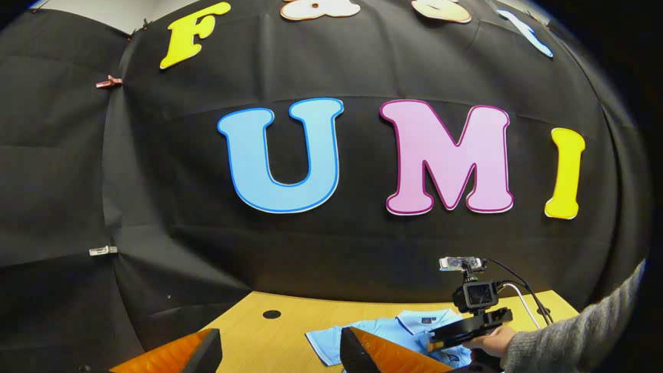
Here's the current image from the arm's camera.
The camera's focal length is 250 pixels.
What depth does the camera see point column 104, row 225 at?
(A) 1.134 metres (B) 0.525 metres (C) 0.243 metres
B
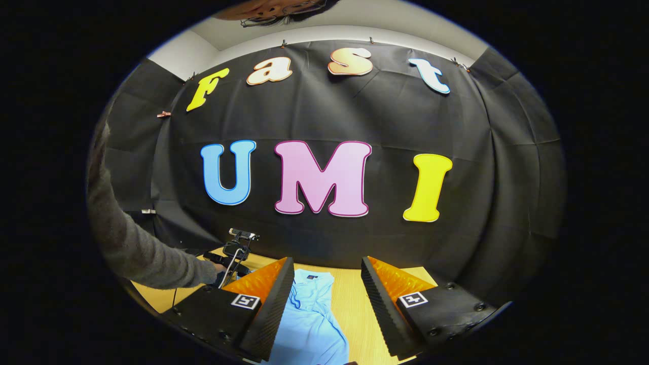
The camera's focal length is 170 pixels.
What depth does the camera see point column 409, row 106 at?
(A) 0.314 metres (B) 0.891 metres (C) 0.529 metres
C
